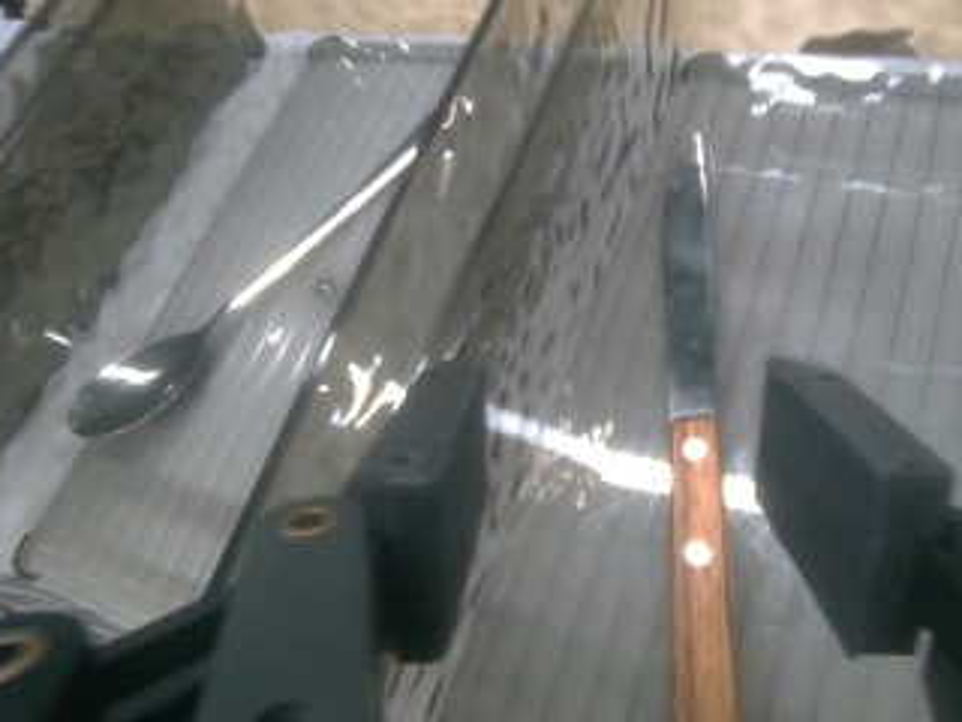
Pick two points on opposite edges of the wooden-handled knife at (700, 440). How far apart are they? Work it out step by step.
True size ≈ 1.3 cm
Edge pixels: (672, 442), (720, 440)
Size in pixels = √((720 - 672)² + (442 - 440)²) = 48 px
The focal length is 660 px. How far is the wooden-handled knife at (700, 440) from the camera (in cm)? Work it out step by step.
Distance = focal length · true size / size in pixels = 660 · 1.3 / 48 = 17.9 cm
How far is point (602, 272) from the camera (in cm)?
21.0
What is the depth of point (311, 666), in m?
0.05
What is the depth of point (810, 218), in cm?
21.1
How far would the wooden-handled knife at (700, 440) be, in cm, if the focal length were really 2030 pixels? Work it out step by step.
Distance = focal length · true size / size in pixels = 2030 · 1.3 / 48 = 55.0 cm
